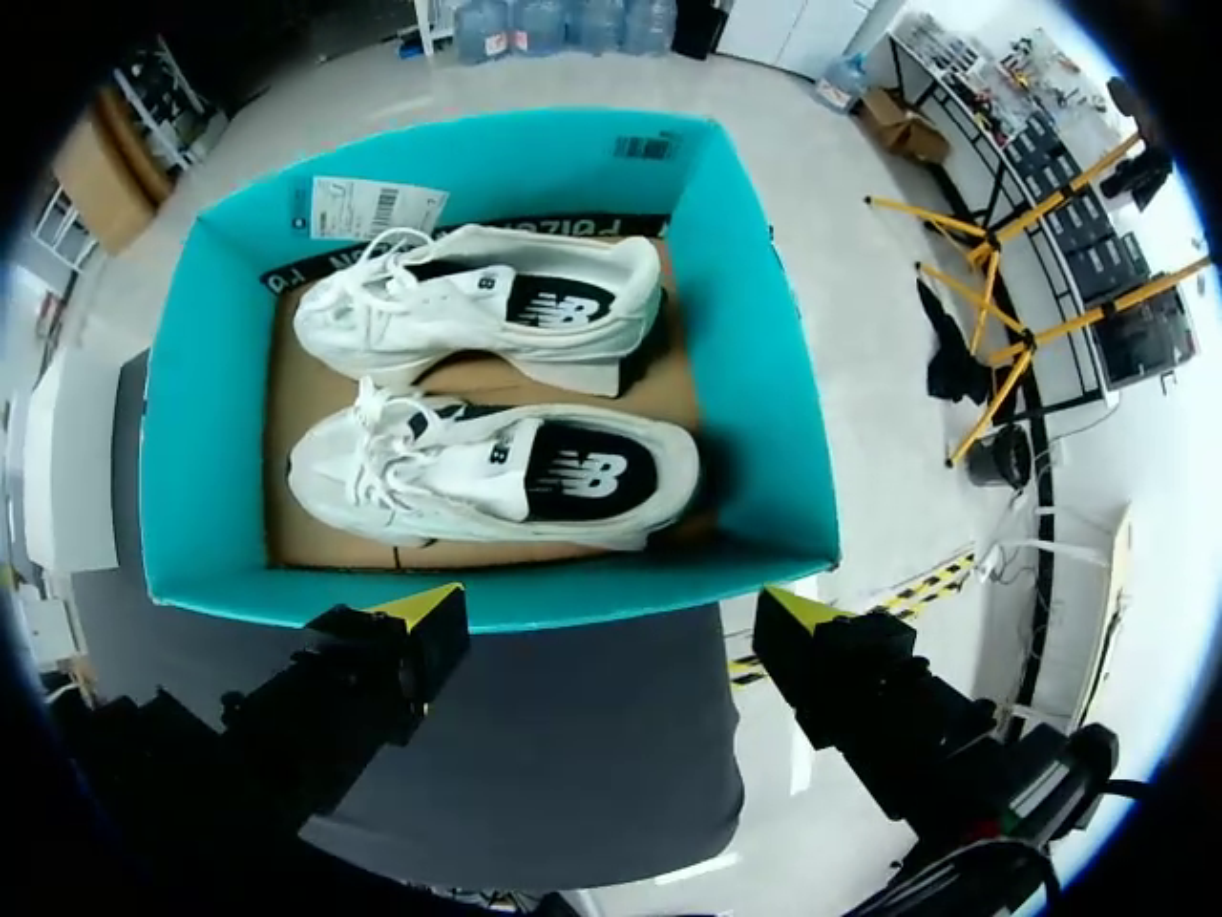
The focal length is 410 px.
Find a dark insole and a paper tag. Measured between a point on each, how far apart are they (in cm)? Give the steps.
Dark insole: at (583, 472), depth ≈ 20.5 cm
Paper tag: at (350, 209), depth ≈ 21.7 cm
Difference in the image plane ≈ 26.8 cm
Depth difference = 21.7 - 20.5 = 1.2 cm
Straight-line distance = √(difference in the image plane² + depth difference²) = √(26.8² + 1.2²) = 26.8 cm
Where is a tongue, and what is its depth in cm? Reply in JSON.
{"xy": [482, 476], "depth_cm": 19.3}
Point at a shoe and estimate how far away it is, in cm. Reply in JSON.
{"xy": [562, 306], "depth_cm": 27.2}
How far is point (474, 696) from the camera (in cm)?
27.2
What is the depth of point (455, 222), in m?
0.273
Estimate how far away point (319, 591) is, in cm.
18.6
